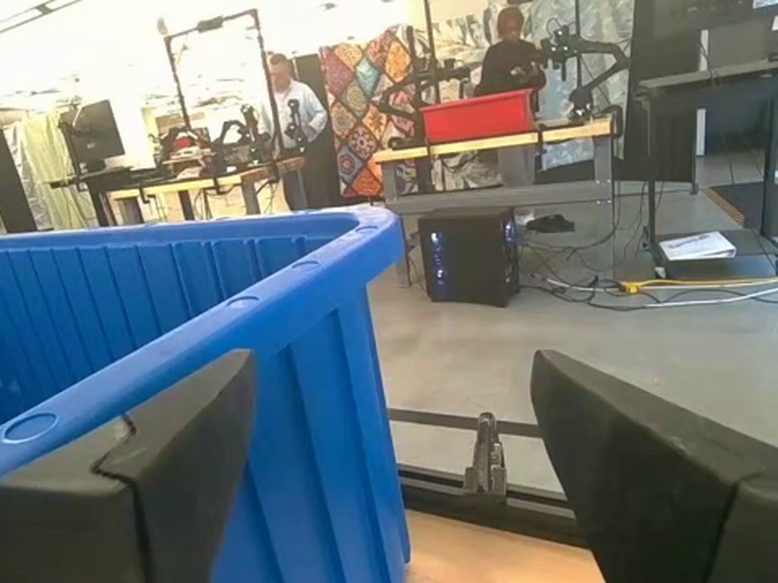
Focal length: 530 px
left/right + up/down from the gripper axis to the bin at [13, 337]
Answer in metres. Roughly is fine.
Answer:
0.28 to the left, 0.13 down
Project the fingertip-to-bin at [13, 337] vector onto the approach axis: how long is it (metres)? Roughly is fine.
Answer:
0.28
